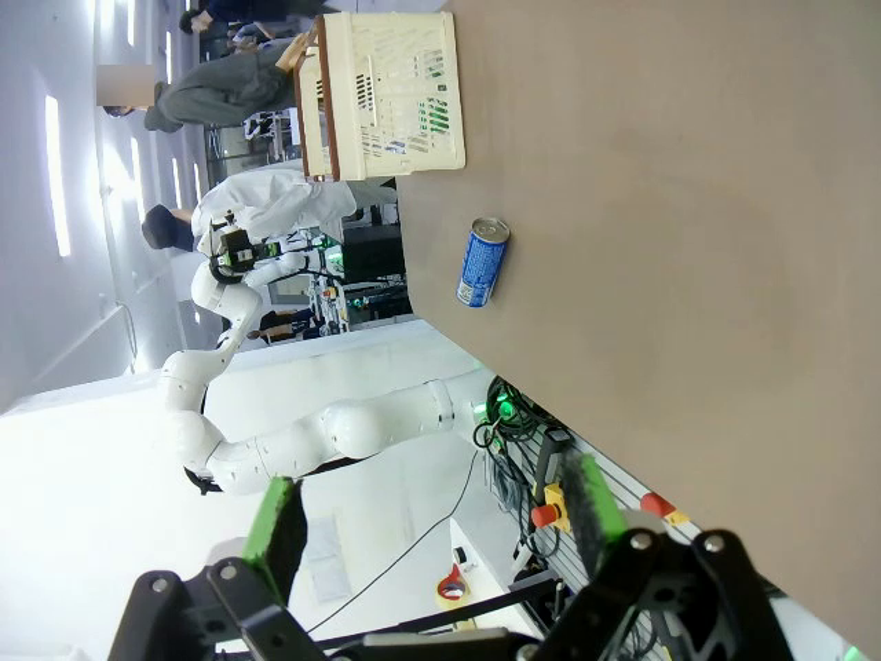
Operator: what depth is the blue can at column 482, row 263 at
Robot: About 66.1 cm
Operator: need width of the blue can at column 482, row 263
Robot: About 5.3 cm
